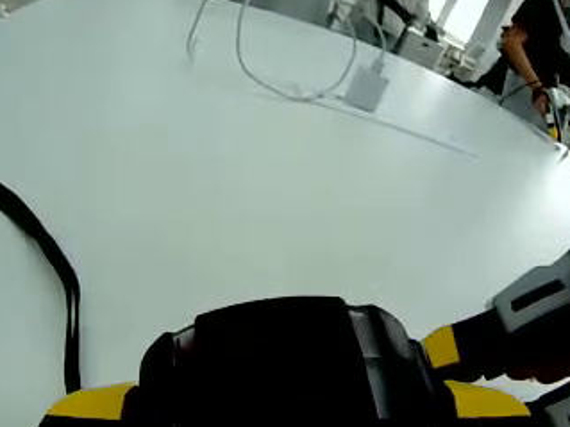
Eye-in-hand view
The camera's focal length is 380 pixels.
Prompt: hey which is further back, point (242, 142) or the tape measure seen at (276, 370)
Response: Point (242, 142)

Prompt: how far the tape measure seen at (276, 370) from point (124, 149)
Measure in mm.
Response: 236 millimeters

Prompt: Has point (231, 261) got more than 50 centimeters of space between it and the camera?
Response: Nope

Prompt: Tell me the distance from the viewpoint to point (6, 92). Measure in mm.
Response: 265 millimeters

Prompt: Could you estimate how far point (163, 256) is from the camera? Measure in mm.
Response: 203 millimeters

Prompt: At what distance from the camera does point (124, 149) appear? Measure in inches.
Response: 10.4 inches

